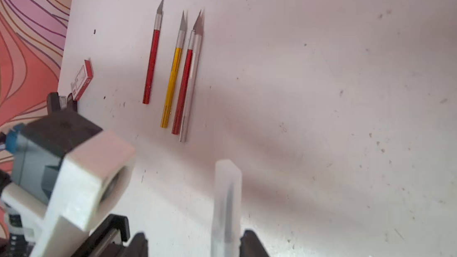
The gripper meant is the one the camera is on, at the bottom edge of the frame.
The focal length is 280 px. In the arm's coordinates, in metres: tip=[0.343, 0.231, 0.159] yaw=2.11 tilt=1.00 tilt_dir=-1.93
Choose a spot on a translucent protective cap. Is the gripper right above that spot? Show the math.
Translucent protective cap: at (224, 197)
Where the gripper would land: (345, 205)
Gap right in the picture ≈ -0.003 m
Gap up in the picture ≈ 0.013 m
Picture right, in the arm's axes = (cos(yaw), sin(yaw)) = (cos(2.11), sin(2.11)) = (-0.513, 0.858)
Picture up, in the arm's axes = (-sin(yaw), cos(yaw)) = (-0.858, -0.513)
Move = gap right · picture right + gap up · picture up = -0.003 · (-0.513, 0.858) + 0.013 · (-0.858, -0.513) = (-0.010, -0.009) m
Target = tip + move = (0.343, 0.231) + (-0.010, -0.009) = (0.333, 0.222) m
Length of the move = √((-0.010)² + (-0.009)²) = 0.013 m
Lined up (within 0.02 m)? 0.013 < 0.02, so yes
